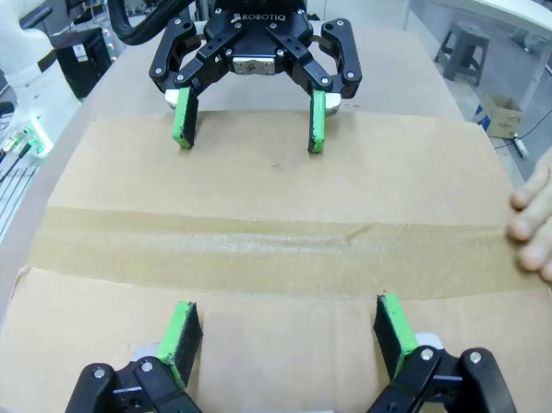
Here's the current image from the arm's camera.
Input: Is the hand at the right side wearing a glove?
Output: No, the hand is bare.
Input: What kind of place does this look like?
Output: A robotics lab or workshop
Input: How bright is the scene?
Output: Brightly lit
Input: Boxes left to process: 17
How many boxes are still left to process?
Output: 17 boxes
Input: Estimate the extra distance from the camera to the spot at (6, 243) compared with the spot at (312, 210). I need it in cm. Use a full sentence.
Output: Measured from the camera, the spot at (6, 243) sits behind the spot at (312, 210) by 10.5 centimetres.
